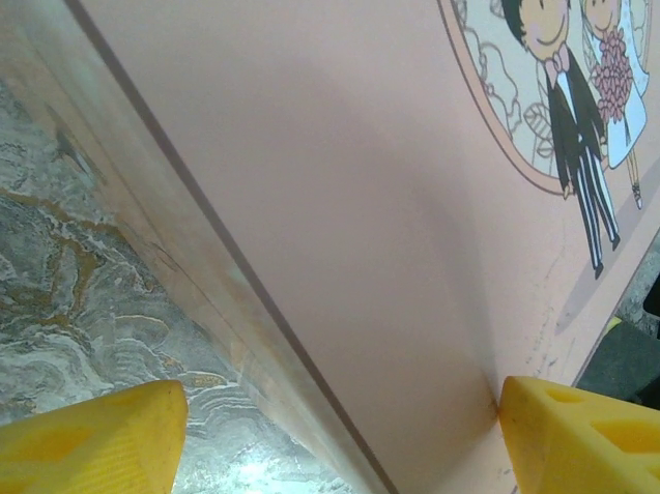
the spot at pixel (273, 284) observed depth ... 6.1 centimeters.
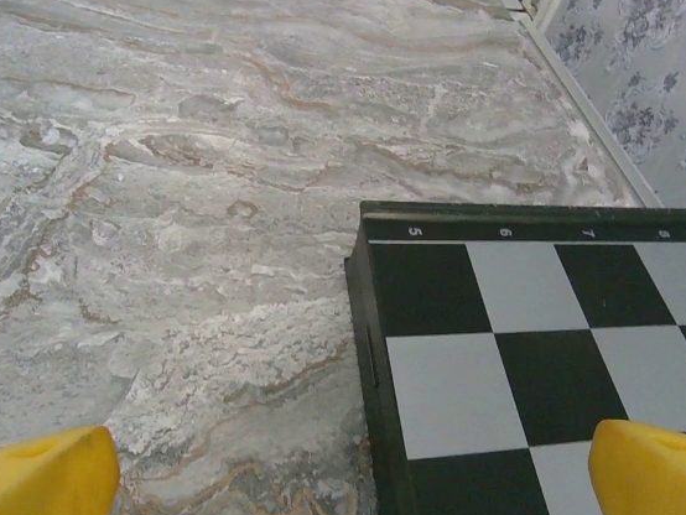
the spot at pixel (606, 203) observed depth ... 28.4 centimeters.
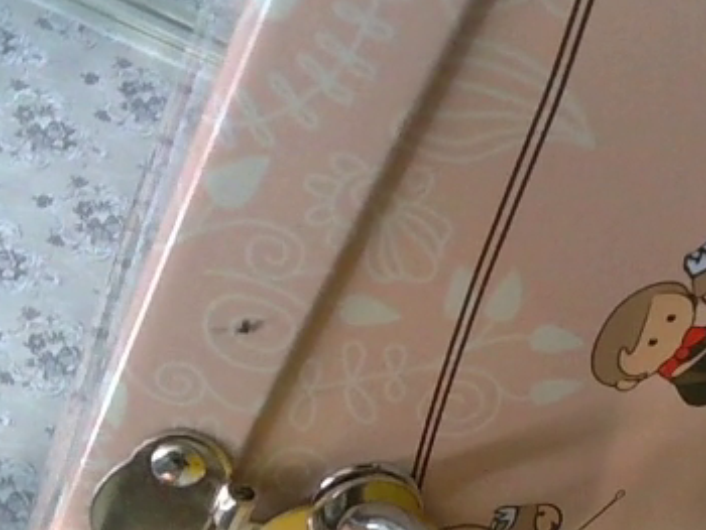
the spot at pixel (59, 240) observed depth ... 67.6 centimeters.
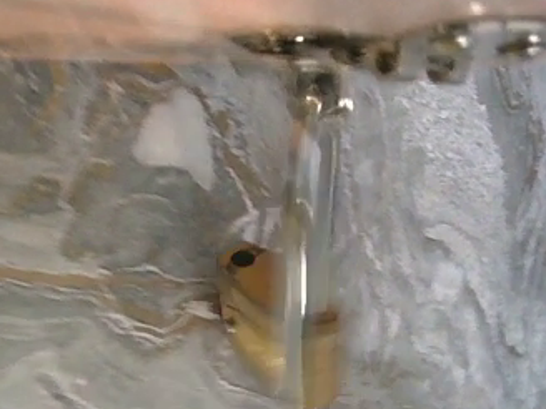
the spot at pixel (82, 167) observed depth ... 11.8 centimeters.
